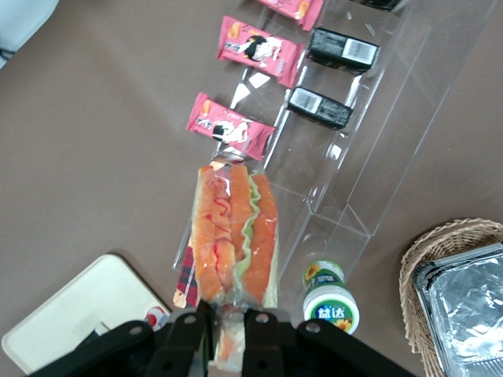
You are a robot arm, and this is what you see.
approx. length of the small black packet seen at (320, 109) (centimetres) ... 7
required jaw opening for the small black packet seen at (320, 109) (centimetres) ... 3
